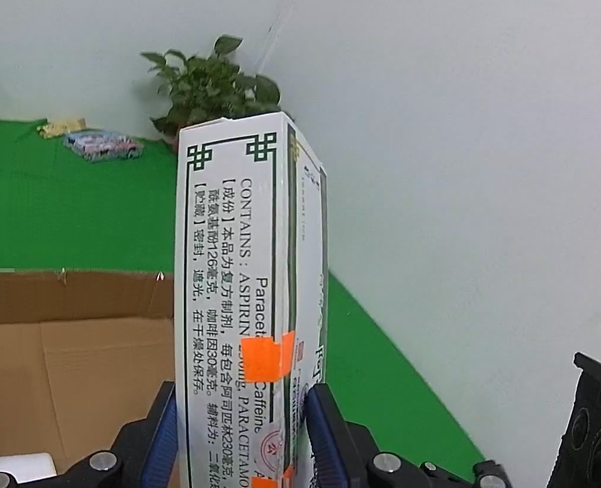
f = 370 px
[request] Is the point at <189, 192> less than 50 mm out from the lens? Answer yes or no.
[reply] No.
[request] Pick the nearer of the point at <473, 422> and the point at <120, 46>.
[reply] point at <473, 422>
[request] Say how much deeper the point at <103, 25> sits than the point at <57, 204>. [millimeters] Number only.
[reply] 241
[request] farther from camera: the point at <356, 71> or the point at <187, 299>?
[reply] point at <356, 71>
